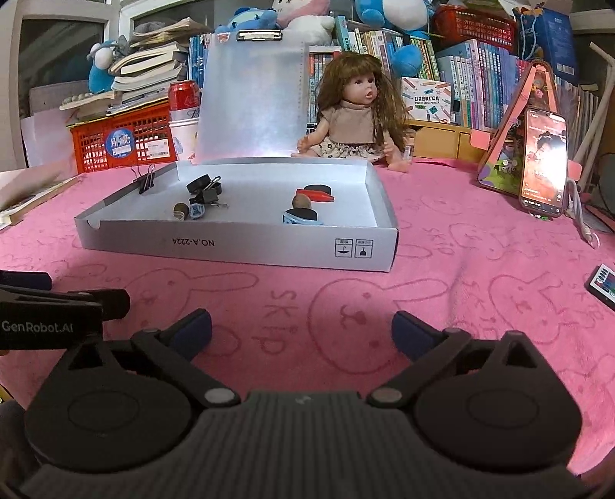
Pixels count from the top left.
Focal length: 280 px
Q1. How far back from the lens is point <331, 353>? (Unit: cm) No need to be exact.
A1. 15 cm

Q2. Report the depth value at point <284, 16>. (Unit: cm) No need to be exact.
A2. 56 cm

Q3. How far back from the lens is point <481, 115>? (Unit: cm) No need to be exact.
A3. 54 cm

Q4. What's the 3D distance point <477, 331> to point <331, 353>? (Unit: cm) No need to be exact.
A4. 10 cm

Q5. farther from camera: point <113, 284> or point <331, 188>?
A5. Point <331, 188>

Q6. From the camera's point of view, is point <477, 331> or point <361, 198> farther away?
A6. Point <361, 198>

